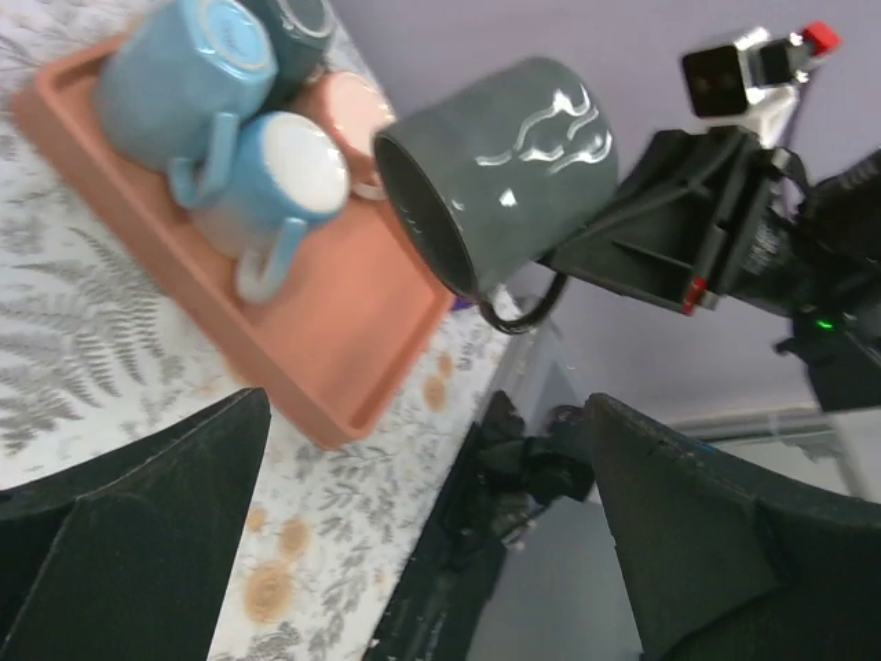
(1) State whether the tray at pixel (332, 350) appears to the left or right of the gripper in the photo.
A) right B) left
Solution: B) left
(2) If the robot picked up the dark mug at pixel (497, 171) and set it down at the tray at pixel (332, 350), would the object move farther from the camera or closer to the camera?
A) closer B) farther
Solution: B) farther
(3) Select left or right: which side of the hand is the dark mug on in the photo?
A) left B) right
Solution: B) right
(4) Should the dark mug go down or up in the frame in order to reach the tray at pixel (332, 350)?
A) up B) down
Solution: B) down
